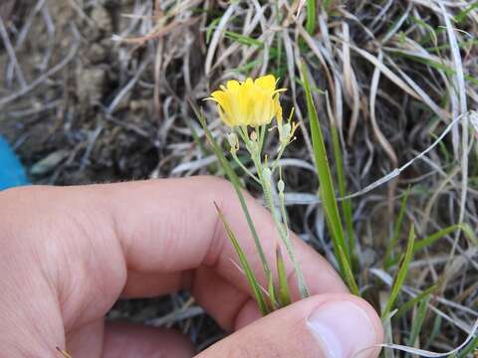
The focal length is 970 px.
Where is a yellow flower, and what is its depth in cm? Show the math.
Position in the image: (249, 101)
Edges: (207, 98), (278, 98)
Size in pixels = 278 - 207 = 71 px
Actual size ≈ 1.5 cm
Distance from the camera = focal length · actual size / size in pixels = 970 · 1.5 / 71 = 20.5 cm
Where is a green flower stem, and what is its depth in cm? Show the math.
Position in the image: (279, 223)
Edges: (253, 153), (307, 296)
Size in pixels = √((307 - 253)² + (296 - 153)²) = 153 px
Actual size ≈ 3.3 cm
Distance from the camera = focal length · actual size / size in pixels = 970 · 3.3 / 153 = 20.9 cm
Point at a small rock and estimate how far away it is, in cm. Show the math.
Position in the image: (49, 162)
Edges: (30, 173), (68, 151)
Size in pixels = √((68 - 30)² + (173 - 151)²) = 44 px
Actual size ≈ 1.5 cm
Distance from the camera = focal length · actual size / size in pixels = 970 · 1.5 / 44 = 33.1 cm
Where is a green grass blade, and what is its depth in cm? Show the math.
Position in the image: (328, 189)
Edges: (302, 66), (354, 292)
Size in pixels = √((354 - 302)² + (292 - 66)²) = 232 px
Actual size ≈ 5.7 cm
Distance from the camera = focal length · actual size / size in pixels = 970 · 5.7 / 232 = 23.8 cm
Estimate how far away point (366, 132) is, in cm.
30.2
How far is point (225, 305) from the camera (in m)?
0.300
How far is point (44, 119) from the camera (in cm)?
34.8
